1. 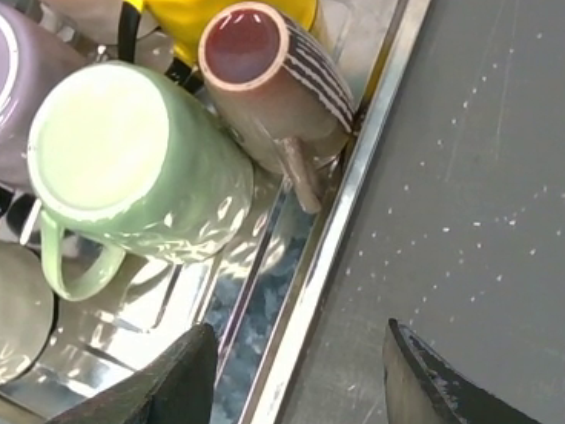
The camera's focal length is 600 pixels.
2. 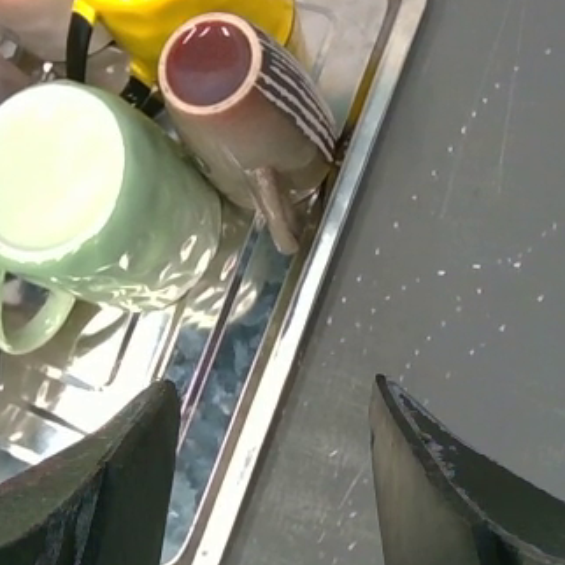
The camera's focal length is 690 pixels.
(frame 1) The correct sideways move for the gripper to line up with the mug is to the left.
